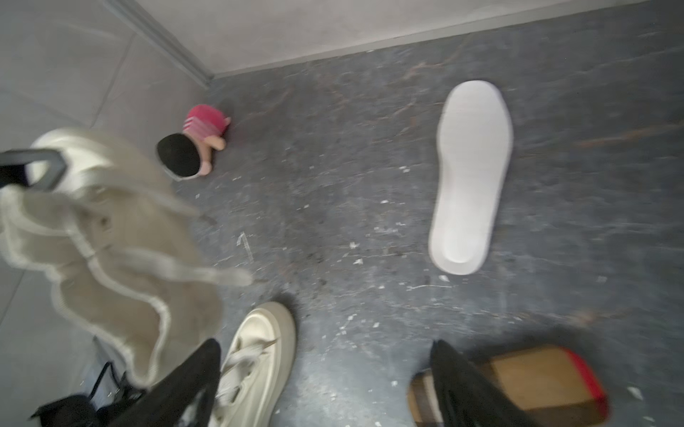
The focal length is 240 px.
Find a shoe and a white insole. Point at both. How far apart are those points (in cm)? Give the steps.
Shoe: at (257, 365), depth ≈ 31.8 cm
White insole: at (476, 129), depth ≈ 31.0 cm
Difference in the image plane ≈ 40.7 cm
Depth difference = 31.8 − 31.0 = 0.8 cm
Distance = √(difference in the image plane² + depth difference²) = √(40.7² + 0.8²) = 40.7 cm
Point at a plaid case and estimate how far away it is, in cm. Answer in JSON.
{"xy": [545, 378], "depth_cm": 20.7}
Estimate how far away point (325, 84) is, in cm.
47.2
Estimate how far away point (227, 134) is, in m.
0.586
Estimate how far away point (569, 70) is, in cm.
28.5
